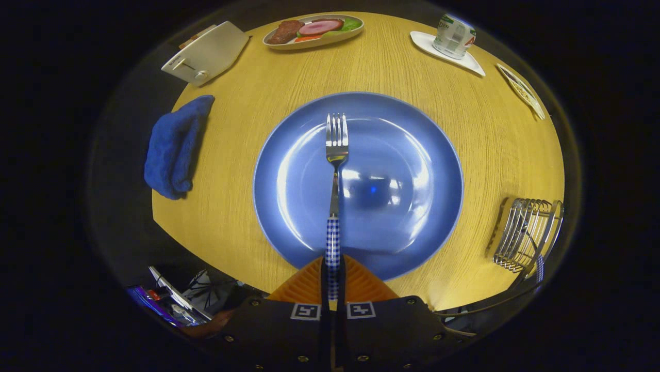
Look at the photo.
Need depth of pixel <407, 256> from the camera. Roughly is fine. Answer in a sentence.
The camera sees pixel <407, 256> at a depth of 15 centimetres.
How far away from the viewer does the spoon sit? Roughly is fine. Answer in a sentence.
I don't see a spoon.
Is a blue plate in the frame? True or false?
true
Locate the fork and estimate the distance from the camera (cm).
<336, 155>, 16 centimetres
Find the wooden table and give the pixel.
<232, 206>
